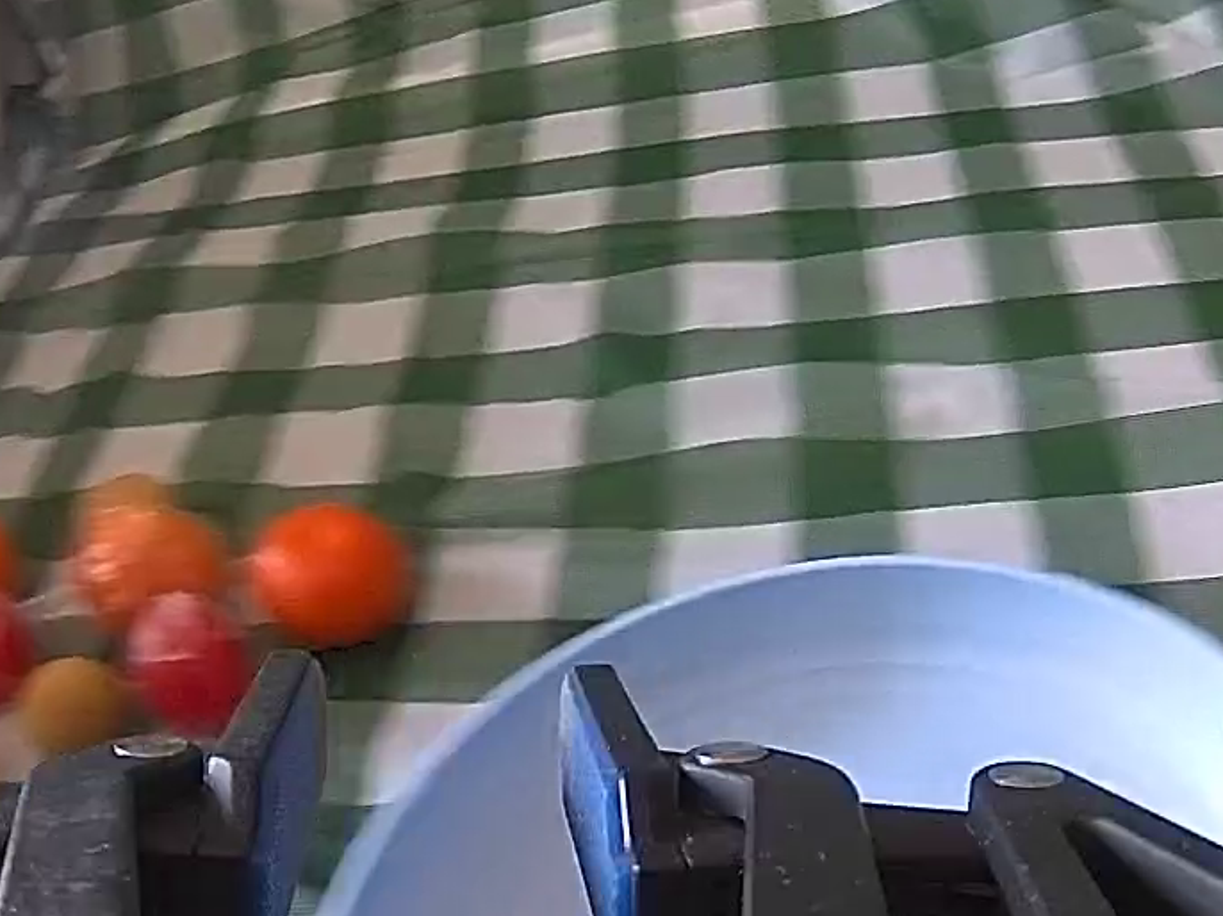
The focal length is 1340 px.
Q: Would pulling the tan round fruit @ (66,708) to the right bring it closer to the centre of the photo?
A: Yes
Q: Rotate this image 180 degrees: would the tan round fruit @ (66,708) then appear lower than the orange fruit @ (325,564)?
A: No
